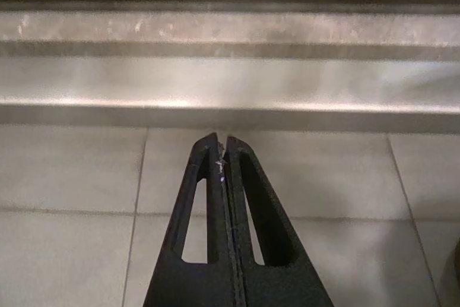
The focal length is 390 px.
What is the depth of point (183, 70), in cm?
84.7
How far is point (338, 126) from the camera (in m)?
0.93
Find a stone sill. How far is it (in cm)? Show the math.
Location: (40, 33)
Opposite edges: (225, 11), (225, 57)
Apparent span = 57 − 11 = 46 px
Real span ≈ 9.5 cm
Depth = focal length × real span ÷ apparent span = 390 × 9.5 ÷ 46 = 80.5 cm
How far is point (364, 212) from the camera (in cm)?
82.6
